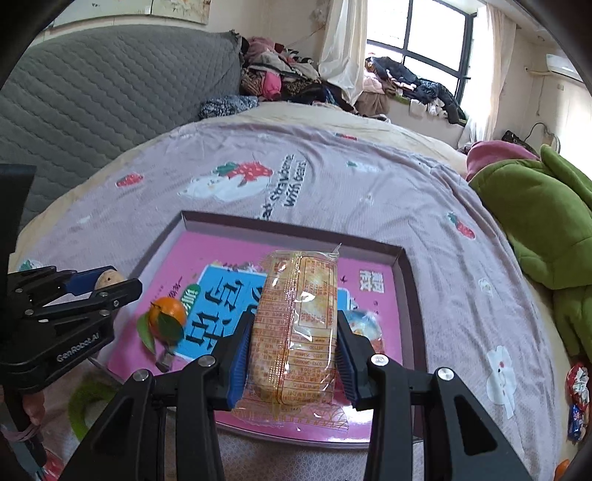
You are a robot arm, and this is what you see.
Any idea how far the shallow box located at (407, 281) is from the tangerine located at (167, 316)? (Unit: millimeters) Roughly 251 mm in a straight line.
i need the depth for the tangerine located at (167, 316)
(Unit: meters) The tangerine located at (167, 316) sits about 0.172 m away.
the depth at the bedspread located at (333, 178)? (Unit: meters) Approximately 0.427 m.
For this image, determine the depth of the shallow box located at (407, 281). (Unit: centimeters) The depth is 23.8 cm.
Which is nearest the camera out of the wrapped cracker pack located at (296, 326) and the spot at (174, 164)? Pretty sure it's the wrapped cracker pack located at (296, 326).
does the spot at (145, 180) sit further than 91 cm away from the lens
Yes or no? No.
